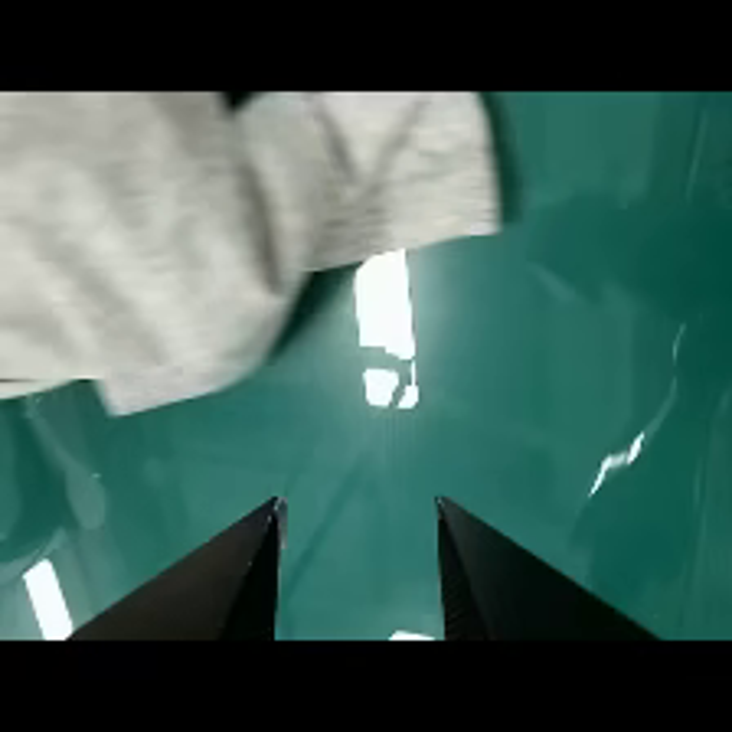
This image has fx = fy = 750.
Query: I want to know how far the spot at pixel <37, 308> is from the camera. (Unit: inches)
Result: 12.6 inches
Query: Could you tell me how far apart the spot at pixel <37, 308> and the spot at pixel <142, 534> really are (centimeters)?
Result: 11.2 centimeters
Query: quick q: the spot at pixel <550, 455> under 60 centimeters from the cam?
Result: yep
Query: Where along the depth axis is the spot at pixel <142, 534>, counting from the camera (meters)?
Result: 0.349 meters
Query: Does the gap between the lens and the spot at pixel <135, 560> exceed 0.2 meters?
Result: yep
